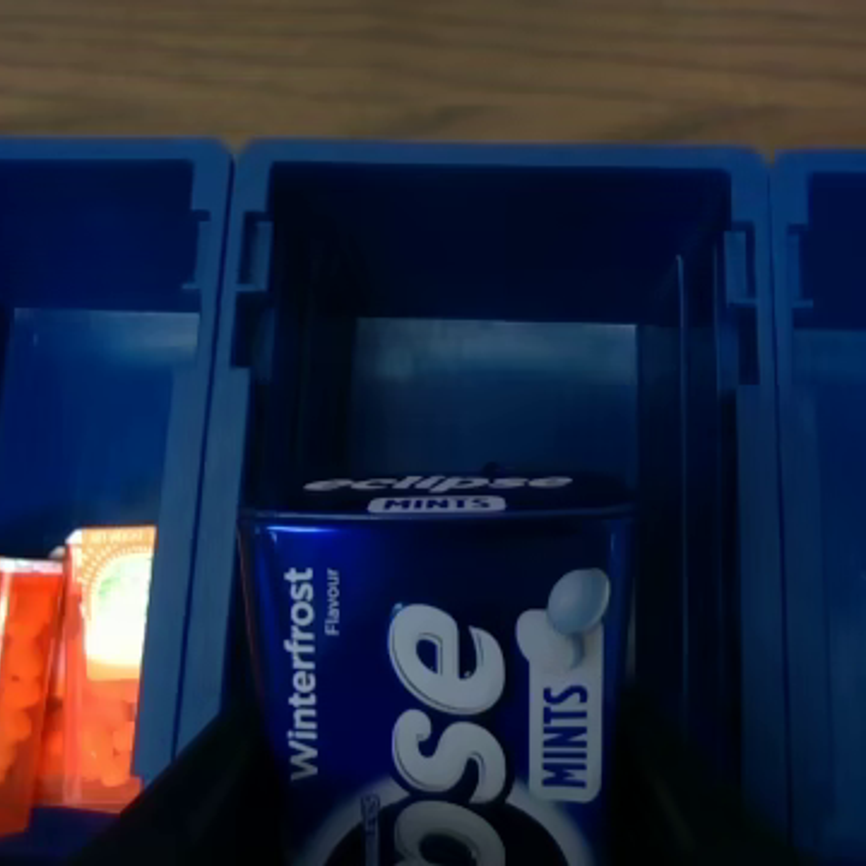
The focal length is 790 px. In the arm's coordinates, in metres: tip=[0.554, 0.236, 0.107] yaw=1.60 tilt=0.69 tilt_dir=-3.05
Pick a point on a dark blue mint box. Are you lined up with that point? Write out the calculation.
Dark blue mint box: pixel (431, 698)
Where the gripper would land if it went straight down: (465, 682)
Error right in the image ≈ -0.002 m
Error up in the image ≈ 0.001 m
Image right, in the arm's axes = (cos(yaw), sin(yaw)) = (cos(1.60), sin(1.60)) = (-0.029, 1.000)
Image up, in the arm's axes = (-sin(yaw), cos(yaw)) = (-1.000, -0.029)
Move = error right × image right + error up × image up = -0.002 × (-0.029, 1.000) + 0.001 × (-1.000, -0.029) = (-0.001, -0.002) m
Target = tip + move = (0.554, 0.236) + (-0.001, -0.002) = (0.553, 0.234) m
Length of the move = √((-0.001)² + (-0.002)²) = 0.002 m
Lined up (within 0.02 m)? 0.002 < 0.02, so yes
